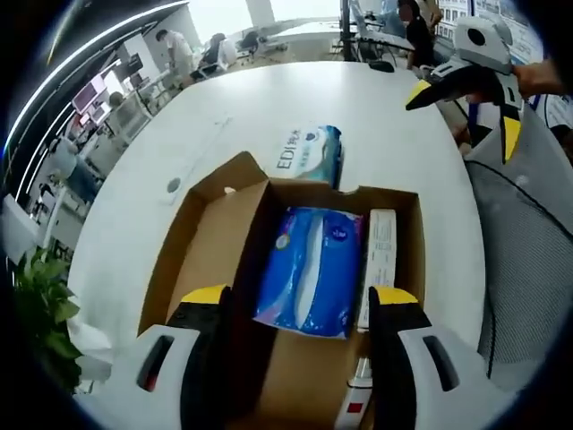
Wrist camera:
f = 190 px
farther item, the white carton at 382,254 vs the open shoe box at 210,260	the open shoe box
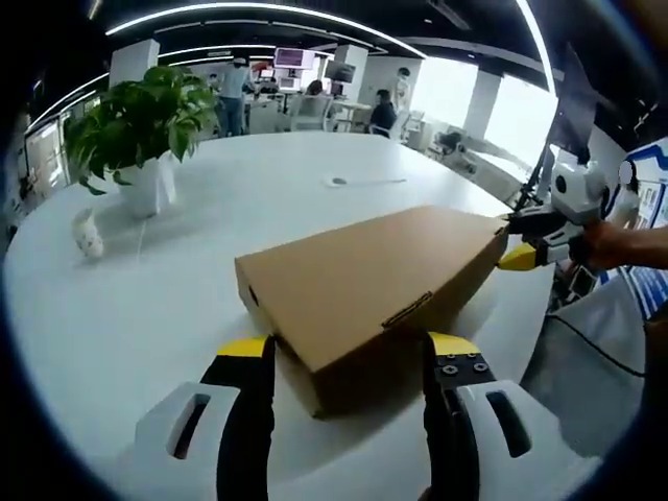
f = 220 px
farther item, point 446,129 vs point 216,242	point 446,129
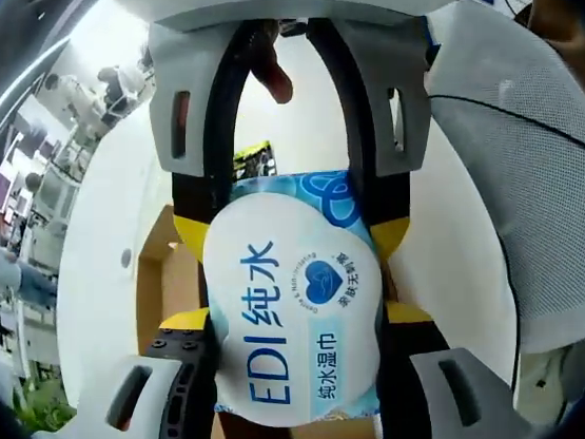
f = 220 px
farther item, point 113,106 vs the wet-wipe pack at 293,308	point 113,106
